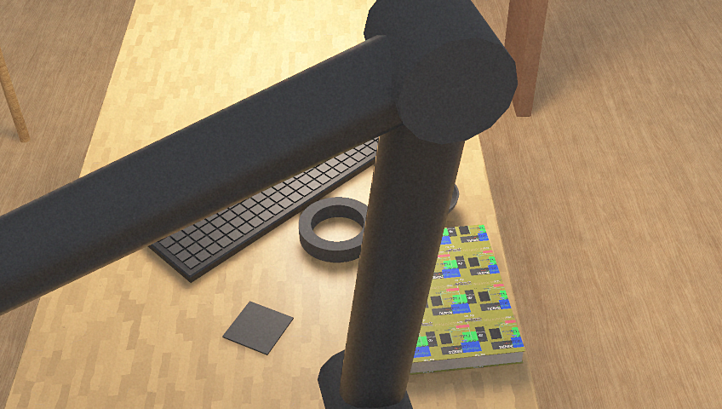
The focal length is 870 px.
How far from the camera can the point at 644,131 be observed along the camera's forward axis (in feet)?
8.028

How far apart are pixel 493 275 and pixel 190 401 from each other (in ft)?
1.385

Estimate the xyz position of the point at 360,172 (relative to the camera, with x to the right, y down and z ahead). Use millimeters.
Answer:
(-1, -50, 1357)

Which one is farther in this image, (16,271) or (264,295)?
(264,295)

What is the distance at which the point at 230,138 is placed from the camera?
0.612 m

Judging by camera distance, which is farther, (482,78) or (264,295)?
(264,295)

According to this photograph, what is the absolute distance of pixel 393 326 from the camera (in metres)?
0.773

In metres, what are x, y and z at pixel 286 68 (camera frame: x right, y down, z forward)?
(-0.135, -0.246, 1.582)

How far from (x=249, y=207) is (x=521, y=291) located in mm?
918

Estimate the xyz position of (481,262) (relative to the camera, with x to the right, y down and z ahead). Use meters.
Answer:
(0.163, 0.078, 1.180)

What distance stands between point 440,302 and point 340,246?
0.551 feet

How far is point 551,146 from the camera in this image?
2399 millimetres

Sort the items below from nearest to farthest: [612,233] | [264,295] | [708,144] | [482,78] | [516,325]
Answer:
[482,78]
[516,325]
[264,295]
[612,233]
[708,144]

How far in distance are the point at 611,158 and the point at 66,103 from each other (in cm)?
156.9

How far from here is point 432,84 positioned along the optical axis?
0.591 m

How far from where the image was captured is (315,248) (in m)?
1.209

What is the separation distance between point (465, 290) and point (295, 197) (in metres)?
0.304

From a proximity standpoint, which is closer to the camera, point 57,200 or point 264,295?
point 57,200

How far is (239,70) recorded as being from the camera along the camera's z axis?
1.580 m

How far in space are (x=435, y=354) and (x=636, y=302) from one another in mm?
1053

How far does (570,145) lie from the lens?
240.4 centimetres

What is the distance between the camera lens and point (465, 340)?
107.9 cm

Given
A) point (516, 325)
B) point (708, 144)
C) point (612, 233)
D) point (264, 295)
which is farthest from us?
point (708, 144)
